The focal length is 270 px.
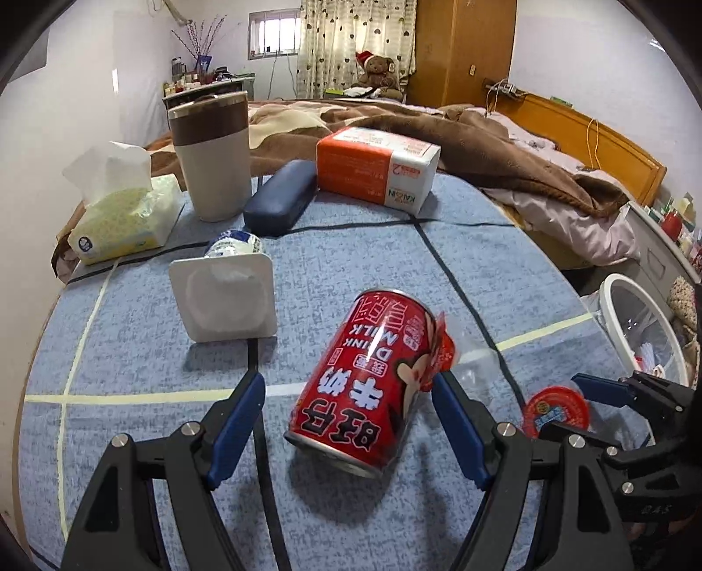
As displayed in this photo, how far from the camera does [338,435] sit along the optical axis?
0.090 m

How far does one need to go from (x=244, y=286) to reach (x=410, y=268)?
137 millimetres

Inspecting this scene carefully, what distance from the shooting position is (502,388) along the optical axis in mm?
151

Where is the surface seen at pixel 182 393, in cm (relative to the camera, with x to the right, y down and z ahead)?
(-10.0, 5.5, 13.6)

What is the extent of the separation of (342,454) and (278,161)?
1.702 feet

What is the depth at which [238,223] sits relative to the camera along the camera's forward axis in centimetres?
25.5

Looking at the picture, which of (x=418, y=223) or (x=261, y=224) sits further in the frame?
(x=418, y=223)

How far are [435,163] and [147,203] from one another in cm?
31.9

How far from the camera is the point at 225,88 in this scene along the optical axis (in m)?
1.517

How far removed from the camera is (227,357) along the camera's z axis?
6.15 inches

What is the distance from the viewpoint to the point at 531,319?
18.8 cm

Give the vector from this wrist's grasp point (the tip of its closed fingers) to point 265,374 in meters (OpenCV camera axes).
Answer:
(-0.048, 0.008, 0.021)

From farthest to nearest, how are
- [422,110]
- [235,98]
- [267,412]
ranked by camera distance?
[422,110] → [235,98] → [267,412]

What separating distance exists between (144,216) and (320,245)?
179 millimetres

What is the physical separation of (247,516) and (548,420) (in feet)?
0.568

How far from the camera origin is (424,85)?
1.624 metres

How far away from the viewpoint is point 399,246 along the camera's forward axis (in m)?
0.242

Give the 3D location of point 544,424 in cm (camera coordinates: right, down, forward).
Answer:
(11.0, 6.7, 10.9)

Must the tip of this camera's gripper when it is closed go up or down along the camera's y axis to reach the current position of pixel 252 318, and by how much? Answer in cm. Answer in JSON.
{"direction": "up", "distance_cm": 2.5}

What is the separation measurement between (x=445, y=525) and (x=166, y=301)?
0.798 feet

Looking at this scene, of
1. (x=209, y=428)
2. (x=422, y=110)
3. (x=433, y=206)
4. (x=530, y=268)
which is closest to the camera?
(x=209, y=428)

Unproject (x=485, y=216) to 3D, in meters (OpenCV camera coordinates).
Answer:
(0.177, -0.111, 0.301)

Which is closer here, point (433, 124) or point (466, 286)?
point (466, 286)

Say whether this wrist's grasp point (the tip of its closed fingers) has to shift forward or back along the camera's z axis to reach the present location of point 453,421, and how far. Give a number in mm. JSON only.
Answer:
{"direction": "back", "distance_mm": 44}

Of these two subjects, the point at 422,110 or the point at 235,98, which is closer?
the point at 235,98

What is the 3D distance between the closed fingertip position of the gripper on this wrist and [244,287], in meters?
0.073

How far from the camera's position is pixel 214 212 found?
254 mm
